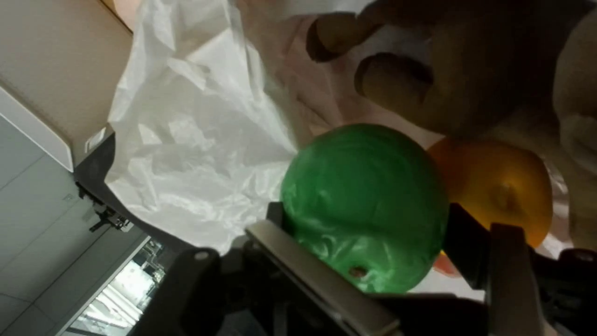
Q: What is the distance between the camera and point 359,189? Reply in plain English.
A: Its depth is about 0.129 m.
Q: Tell me the distance from the viewpoint to point 260,147. Reply in plain English.
A: Its depth is about 0.189 m.
Q: What distance is there between point 359,189 and point 88,126? Reply in plain English.
A: 0.420 m or so.
Q: What distance separates point 88,126 from the camera? Reply in plain English.
A: It's 0.428 m away.
Q: From where this photo was taken, how far away is point 369,143? Reply in plain English.
A: About 0.138 m from the camera.
Q: How far is point 136,236 from where the picture was taken? Reply in plain English.
A: 5.183 m or so.
Q: farther from camera: point 284,209 or point 308,46? Reply in plain English.
A: Point 308,46 sits farther back.
